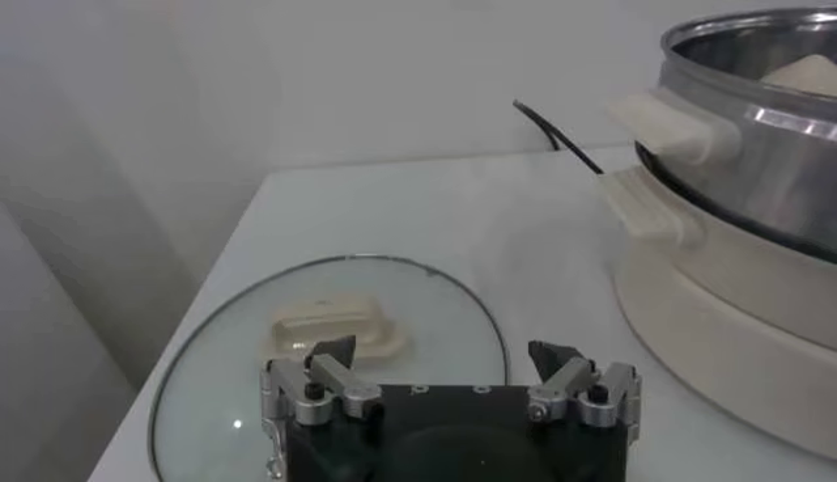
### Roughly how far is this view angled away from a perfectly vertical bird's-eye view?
54°.

